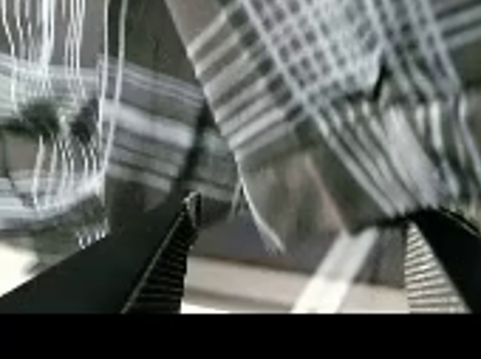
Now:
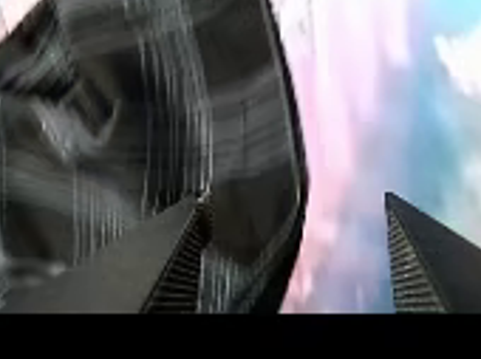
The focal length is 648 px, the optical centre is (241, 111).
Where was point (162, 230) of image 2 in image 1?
on the gripper
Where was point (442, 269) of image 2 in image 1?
on the gripper
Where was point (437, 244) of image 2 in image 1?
on the gripper
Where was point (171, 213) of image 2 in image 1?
on the gripper
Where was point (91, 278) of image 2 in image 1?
on the gripper
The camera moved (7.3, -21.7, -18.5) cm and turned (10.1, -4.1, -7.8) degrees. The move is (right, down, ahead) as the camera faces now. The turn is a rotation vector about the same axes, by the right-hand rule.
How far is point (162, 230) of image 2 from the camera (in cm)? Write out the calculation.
Match in image 1: it moves with the camera, so can't triangulate
Estimated depth ≈ 13.7 cm
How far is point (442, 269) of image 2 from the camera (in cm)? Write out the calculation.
Match in image 1: it moves with the camera, so can't triangulate
Estimated depth ≈ 12.0 cm
